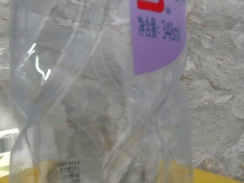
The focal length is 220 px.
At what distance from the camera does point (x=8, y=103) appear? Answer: Around 190 mm
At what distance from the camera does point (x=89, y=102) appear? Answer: Around 187 mm
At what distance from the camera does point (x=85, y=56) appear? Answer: Around 198 mm
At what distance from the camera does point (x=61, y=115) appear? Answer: Around 183 mm
